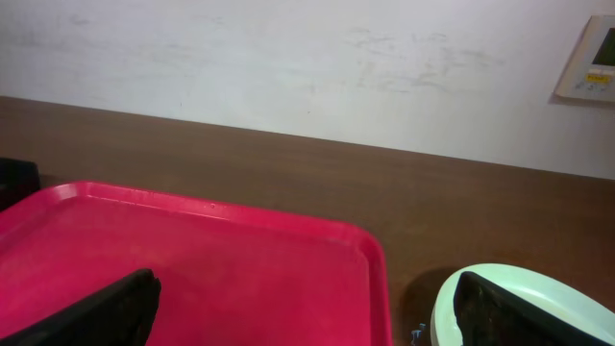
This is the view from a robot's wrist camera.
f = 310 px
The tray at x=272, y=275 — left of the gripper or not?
Yes

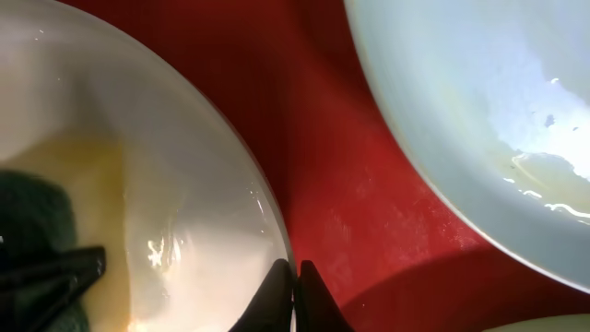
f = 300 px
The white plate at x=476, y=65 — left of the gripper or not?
No

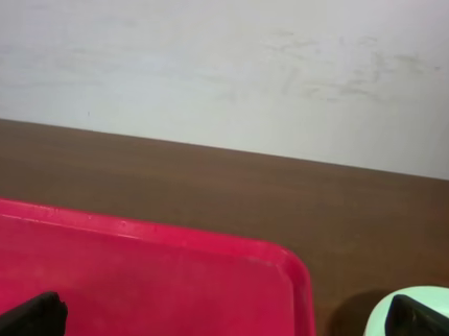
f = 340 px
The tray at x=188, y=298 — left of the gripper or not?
Yes

